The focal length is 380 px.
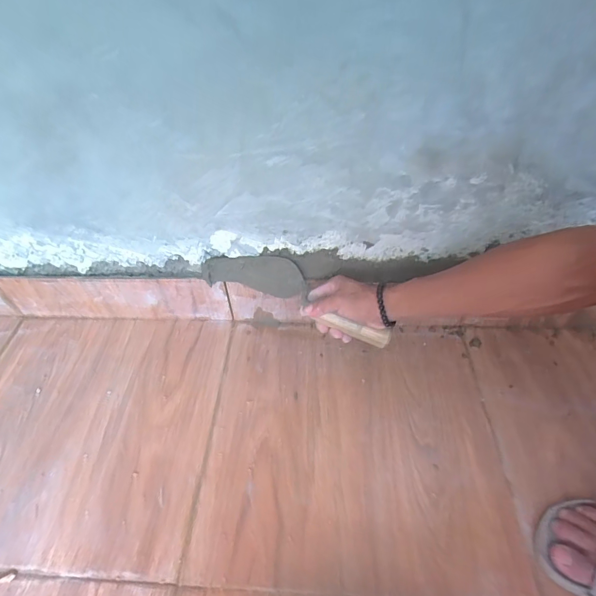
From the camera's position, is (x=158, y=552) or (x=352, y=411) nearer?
(x=158, y=552)

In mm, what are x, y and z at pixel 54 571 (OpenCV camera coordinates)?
(-277, 312, 429)

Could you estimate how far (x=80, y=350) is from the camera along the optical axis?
624 millimetres

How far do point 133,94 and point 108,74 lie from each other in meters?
0.028

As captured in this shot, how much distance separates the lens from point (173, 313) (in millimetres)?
671

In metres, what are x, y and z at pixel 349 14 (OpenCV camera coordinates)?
(0.045, -0.252, 0.333)

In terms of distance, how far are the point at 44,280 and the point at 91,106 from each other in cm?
33.6

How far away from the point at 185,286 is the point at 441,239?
15.86 inches

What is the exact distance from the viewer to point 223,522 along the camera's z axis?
1.509 ft

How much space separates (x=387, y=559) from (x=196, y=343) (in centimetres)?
41.2

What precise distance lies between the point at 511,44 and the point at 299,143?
8.93 inches

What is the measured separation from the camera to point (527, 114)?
1.310 ft

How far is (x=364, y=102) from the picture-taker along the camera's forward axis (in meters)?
0.396

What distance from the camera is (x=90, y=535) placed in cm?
45.1

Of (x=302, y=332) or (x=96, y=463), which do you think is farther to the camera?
(x=302, y=332)

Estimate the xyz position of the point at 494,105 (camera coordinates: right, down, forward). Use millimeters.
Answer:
(206, -202, 394)

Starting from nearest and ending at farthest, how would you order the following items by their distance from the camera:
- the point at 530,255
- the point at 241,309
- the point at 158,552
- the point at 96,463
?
the point at 530,255 → the point at 158,552 → the point at 96,463 → the point at 241,309

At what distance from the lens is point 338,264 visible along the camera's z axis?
1.849 feet

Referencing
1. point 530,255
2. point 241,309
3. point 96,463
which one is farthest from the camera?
point 241,309

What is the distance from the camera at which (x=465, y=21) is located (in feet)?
1.165

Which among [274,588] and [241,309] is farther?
[241,309]

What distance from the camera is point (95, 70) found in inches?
15.17

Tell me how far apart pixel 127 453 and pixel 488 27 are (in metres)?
0.648
